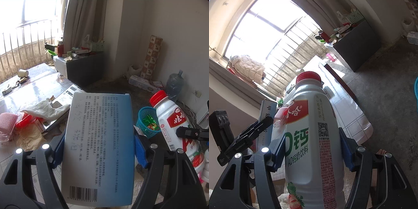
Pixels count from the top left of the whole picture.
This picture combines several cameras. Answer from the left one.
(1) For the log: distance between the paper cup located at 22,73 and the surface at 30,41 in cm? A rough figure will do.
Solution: Approximately 146 centimetres.
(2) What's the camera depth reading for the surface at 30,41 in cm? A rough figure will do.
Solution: Approximately 123 centimetres.
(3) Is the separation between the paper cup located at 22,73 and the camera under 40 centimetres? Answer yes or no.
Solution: No.
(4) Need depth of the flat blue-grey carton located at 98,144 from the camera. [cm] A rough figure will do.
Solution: Approximately 8 centimetres.
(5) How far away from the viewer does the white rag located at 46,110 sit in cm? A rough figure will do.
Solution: Approximately 26 centimetres.
